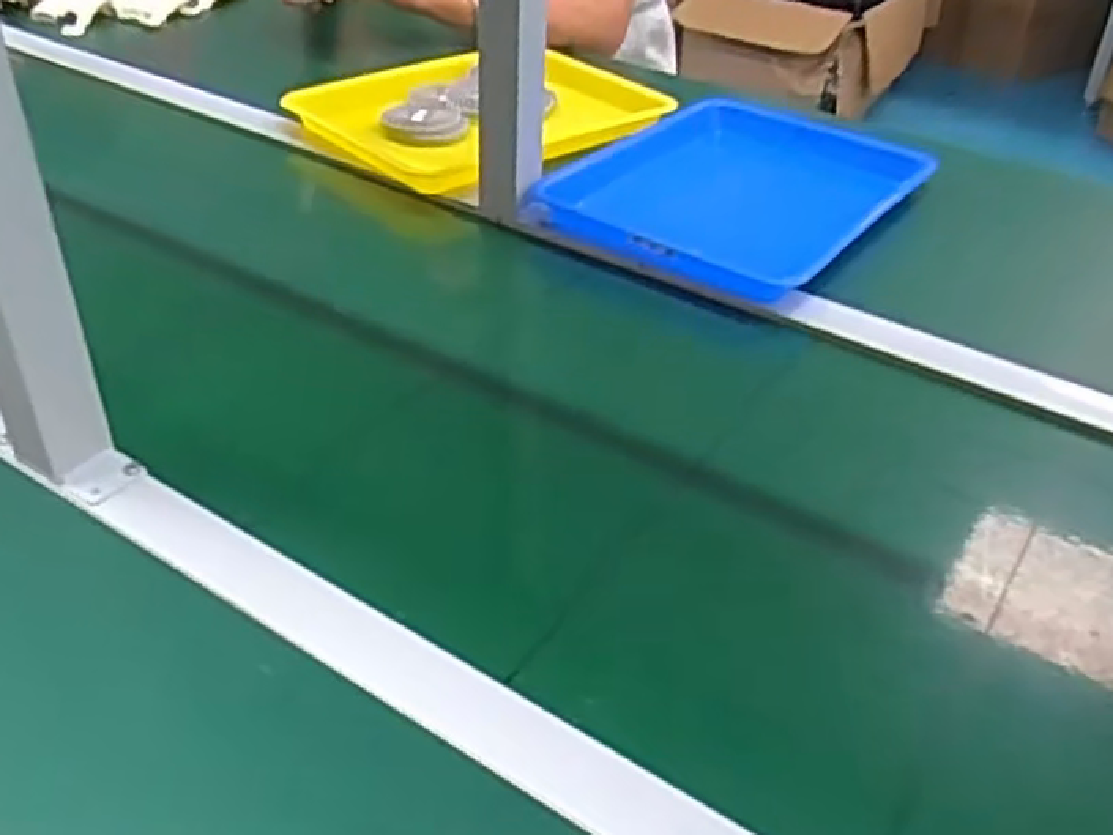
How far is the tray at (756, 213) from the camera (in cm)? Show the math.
Opposite edges: (524, 213), (936, 162)
Actual size ≈ 37.4 cm
Size in pixels = √((936 − 524)² + (213 − 162)²) = 415 px
Focal length ≈ 1070 px
Depth = focal length × actual size ÷ size in pixels = 1070 × 37.4 ÷ 415 = 96.4 cm
